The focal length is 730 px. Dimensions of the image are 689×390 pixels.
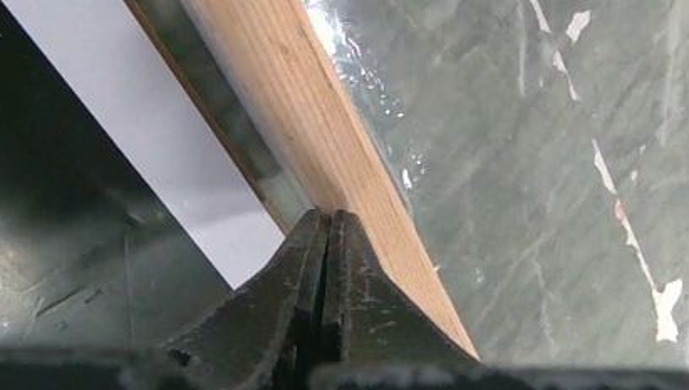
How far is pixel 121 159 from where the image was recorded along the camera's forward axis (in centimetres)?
13.9

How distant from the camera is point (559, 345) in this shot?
9.61 inches

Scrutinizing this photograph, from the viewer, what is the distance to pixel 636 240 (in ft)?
0.778

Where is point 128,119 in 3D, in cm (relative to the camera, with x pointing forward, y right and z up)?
(13.5, -4.0, 1.4)

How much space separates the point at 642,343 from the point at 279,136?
186 mm

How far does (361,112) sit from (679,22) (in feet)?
0.332

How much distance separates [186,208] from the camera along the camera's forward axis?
0.488ft

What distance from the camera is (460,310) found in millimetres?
214

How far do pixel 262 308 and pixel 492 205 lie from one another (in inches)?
4.69

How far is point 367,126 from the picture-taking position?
0.557 ft

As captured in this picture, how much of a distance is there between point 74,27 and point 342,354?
7.8cm

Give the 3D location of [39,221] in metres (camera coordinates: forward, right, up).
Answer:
(0.141, -0.059, -0.005)

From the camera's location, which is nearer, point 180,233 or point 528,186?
point 180,233

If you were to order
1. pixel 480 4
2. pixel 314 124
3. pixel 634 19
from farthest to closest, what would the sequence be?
pixel 634 19, pixel 480 4, pixel 314 124

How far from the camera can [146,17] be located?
130 millimetres

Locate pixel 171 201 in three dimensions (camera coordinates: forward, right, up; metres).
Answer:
(0.147, -0.035, -0.001)

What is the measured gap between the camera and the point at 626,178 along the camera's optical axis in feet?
0.723

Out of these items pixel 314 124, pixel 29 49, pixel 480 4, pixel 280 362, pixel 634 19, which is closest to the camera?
pixel 280 362

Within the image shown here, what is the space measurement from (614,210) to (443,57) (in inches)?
3.54

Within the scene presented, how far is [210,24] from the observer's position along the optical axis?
129mm

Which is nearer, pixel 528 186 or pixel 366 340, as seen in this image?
pixel 366 340

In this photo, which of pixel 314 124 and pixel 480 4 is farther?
pixel 480 4
